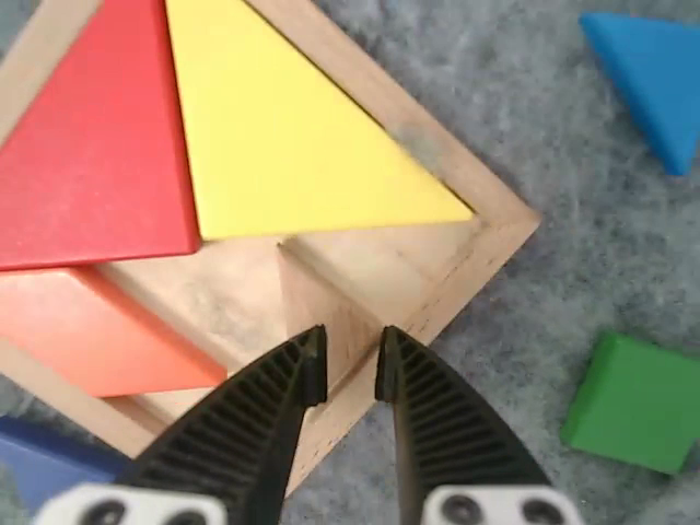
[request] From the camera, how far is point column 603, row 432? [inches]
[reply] 5.6 in
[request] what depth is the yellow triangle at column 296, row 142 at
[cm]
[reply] 12.3 cm
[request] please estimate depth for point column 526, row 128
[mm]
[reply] 132 mm
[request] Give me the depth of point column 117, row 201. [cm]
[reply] 12.5 cm
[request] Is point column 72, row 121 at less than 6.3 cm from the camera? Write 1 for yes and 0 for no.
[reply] 0
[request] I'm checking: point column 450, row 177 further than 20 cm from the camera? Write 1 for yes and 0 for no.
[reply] 0
